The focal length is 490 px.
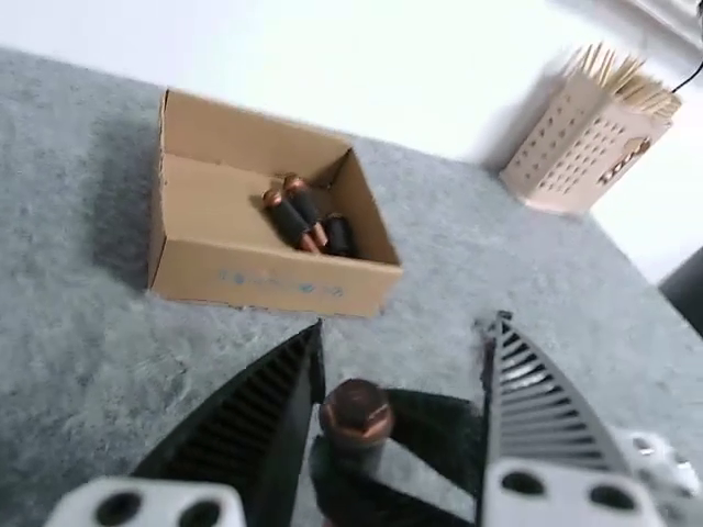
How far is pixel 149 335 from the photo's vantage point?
0.269 meters

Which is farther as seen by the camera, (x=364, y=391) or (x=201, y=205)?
(x=201, y=205)

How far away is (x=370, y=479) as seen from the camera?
0.133 m

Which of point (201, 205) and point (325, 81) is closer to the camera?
point (201, 205)

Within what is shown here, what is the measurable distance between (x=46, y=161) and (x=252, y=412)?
0.988 ft

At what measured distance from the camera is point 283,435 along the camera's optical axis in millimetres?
95

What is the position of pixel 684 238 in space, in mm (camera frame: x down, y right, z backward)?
(-52, 705, -1048)

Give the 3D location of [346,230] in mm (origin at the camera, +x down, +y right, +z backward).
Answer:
(-27, -3, -393)

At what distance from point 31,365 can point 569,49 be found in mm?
630

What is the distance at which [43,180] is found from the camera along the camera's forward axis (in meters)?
0.310

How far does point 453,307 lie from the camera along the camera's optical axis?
1.381ft

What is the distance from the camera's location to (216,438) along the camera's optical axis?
0.091 m

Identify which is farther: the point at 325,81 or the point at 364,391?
the point at 325,81

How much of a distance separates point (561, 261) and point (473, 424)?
1.602 ft

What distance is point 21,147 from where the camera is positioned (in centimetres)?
32.0

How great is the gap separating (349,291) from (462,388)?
112mm

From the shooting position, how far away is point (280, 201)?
37.7 centimetres

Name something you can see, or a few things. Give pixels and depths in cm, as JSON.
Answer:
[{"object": "bolt", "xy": [355, 413], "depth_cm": 13.6}]
